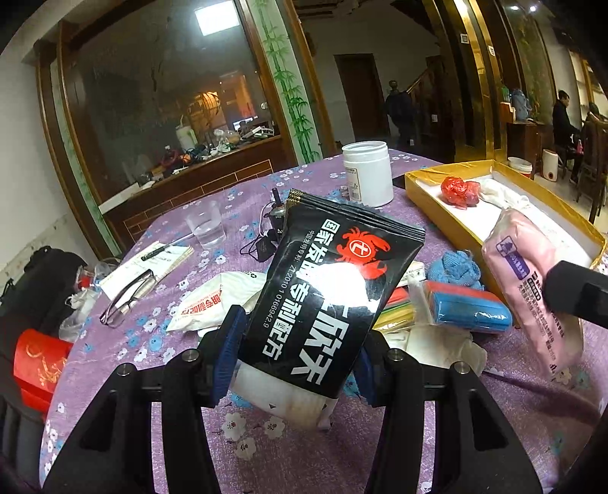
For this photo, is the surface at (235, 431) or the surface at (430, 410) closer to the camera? The surface at (430, 410) sits closer.
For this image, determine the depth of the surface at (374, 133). Approximately 442.3cm.
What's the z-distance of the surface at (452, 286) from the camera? About 16.3cm from the camera.
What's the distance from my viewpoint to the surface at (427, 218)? The depth is 30.9cm.
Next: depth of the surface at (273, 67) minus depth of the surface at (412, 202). 72.3cm, approximately.
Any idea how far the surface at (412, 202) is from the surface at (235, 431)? My estimate is 40.3cm.
